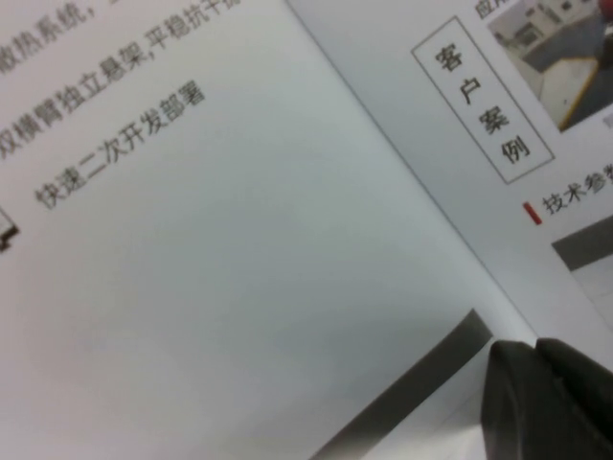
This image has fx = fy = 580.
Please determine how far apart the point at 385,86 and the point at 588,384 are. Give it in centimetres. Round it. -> 8 centimetres
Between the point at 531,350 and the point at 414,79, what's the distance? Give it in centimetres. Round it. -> 7 centimetres
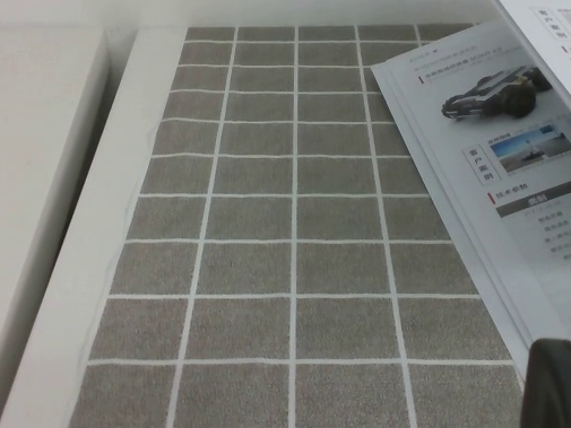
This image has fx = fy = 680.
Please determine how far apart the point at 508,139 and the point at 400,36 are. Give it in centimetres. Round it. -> 20 centimetres
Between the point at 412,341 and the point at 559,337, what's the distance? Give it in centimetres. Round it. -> 7 centimetres
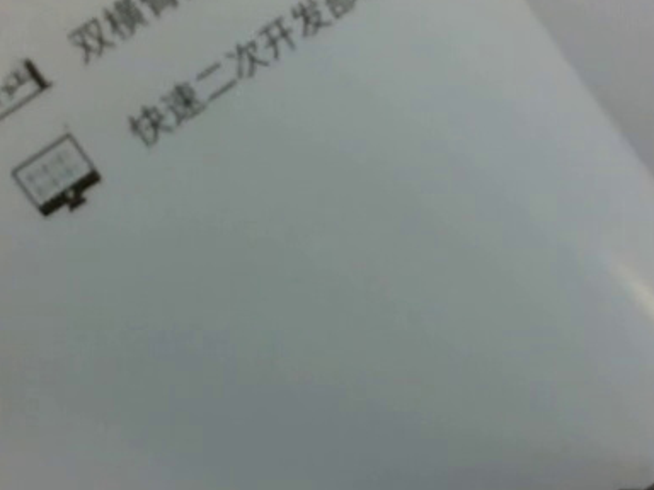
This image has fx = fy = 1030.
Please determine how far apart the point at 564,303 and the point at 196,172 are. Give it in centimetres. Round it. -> 5 centimetres
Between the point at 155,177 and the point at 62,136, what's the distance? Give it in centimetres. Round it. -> 1 centimetre
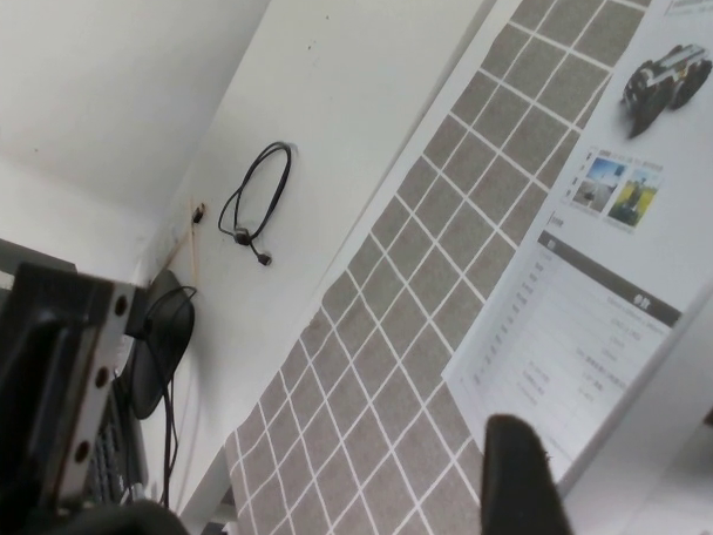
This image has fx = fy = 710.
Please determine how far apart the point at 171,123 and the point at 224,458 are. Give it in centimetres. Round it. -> 64 centimetres
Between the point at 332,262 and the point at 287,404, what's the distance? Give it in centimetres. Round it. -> 13 centimetres
